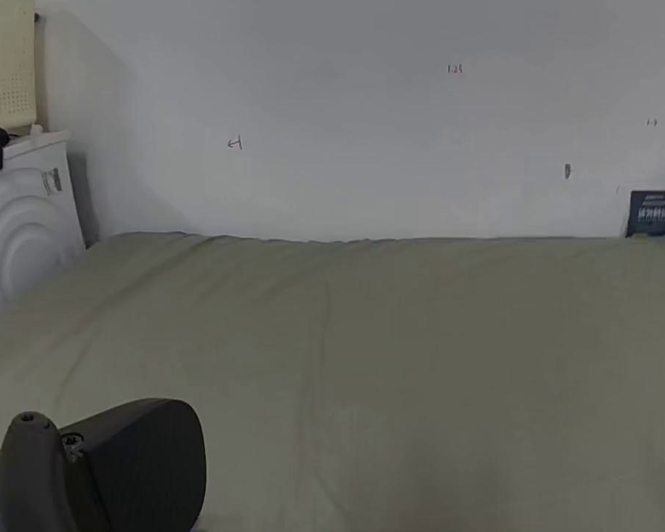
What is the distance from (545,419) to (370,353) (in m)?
0.29

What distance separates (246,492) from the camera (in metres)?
0.46

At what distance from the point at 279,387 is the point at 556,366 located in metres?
0.43

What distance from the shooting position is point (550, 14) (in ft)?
2.85

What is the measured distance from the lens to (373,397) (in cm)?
59.4

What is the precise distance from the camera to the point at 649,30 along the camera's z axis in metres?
0.81

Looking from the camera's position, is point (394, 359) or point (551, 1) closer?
point (394, 359)

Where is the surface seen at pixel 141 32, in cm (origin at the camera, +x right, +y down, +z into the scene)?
(-65.5, -69.3, 113.8)

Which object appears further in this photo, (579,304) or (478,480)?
(579,304)

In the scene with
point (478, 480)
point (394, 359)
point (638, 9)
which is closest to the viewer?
point (478, 480)

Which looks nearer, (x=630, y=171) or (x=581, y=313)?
(x=581, y=313)

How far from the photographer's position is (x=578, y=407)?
19.68 inches

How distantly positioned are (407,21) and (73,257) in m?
1.29

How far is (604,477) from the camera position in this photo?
0.39 meters

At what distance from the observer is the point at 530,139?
1.03 metres

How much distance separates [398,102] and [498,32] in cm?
33.8

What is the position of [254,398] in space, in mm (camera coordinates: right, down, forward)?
(-122, 196, 613)

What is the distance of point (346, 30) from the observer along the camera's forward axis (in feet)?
3.33

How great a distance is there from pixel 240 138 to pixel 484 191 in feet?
2.41

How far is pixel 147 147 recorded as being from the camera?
129.3 cm

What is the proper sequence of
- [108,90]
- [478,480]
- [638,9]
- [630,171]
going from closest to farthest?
[478,480]
[638,9]
[630,171]
[108,90]

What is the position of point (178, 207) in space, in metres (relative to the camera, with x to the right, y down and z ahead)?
(-0.516, -0.176, 1.354)

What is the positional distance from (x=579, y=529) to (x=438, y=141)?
3.225ft
